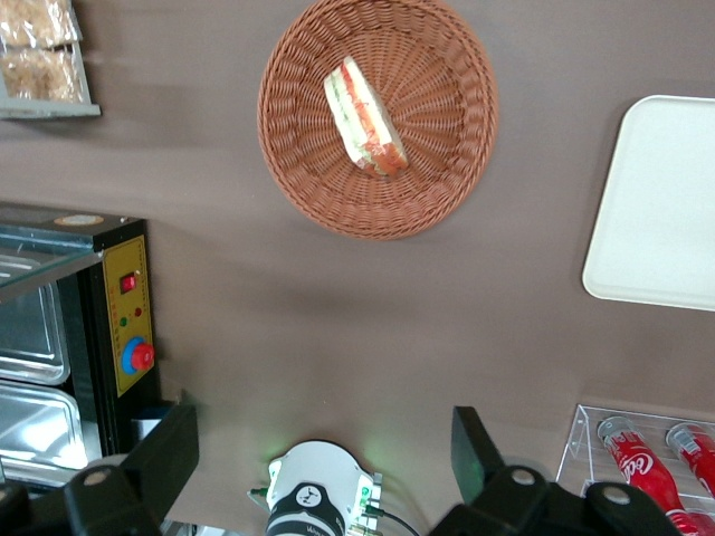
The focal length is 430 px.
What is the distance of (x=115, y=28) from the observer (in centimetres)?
58.2

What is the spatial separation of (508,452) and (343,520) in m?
0.290

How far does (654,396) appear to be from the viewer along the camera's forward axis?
0.650 meters

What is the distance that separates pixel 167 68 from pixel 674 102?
2.143 feet

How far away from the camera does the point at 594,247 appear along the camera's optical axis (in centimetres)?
58.9

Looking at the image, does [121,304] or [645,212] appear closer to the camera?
[645,212]

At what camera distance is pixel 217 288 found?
2.255 ft

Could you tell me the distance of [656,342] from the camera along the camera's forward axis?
2.042 feet

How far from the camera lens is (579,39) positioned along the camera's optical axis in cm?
51.6

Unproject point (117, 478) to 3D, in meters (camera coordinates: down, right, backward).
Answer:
(0.050, -0.060, -0.106)

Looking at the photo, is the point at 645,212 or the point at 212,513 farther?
the point at 212,513

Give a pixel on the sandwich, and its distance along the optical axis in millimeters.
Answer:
(364, 115), 479 millimeters

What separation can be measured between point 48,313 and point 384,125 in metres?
0.545

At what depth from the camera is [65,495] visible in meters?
0.099

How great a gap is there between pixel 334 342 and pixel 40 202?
514 millimetres

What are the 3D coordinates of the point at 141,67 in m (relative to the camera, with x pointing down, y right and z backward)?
(-0.285, -0.302, -0.594)

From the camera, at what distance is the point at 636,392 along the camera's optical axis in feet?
2.138

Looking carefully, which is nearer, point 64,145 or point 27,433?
point 64,145
